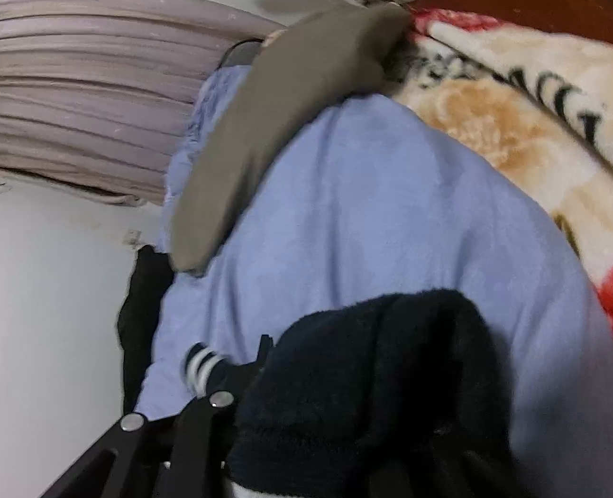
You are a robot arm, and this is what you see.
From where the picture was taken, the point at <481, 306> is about 3.1 in away.
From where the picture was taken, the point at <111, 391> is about 30.2 in away.
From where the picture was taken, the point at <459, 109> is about 6.5 in away.
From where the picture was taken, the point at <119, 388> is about 31.2 in away.
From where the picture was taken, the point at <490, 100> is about 5.6 in away.
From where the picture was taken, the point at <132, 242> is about 52.6 in away.
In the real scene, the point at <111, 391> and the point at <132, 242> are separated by 32.3 in, point to point.
